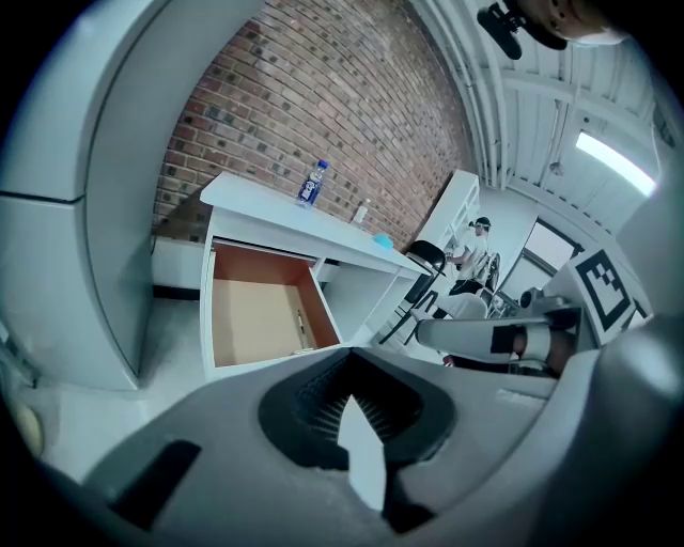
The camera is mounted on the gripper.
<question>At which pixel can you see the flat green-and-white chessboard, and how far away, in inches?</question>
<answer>I can't see the flat green-and-white chessboard here.</answer>
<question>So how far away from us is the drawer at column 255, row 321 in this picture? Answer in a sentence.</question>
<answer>The range from the camera to the drawer at column 255, row 321 is 14.9in.</answer>
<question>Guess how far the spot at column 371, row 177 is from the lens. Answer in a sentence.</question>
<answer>The distance from the camera to the spot at column 371, row 177 is 41.3in.</answer>
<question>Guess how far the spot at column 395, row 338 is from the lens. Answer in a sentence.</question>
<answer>Along the camera's viewing axis, the spot at column 395, row 338 is 59.4in out.</answer>
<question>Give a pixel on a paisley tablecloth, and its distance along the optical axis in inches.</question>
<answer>No paisley tablecloth in view, so I can't say.</answer>
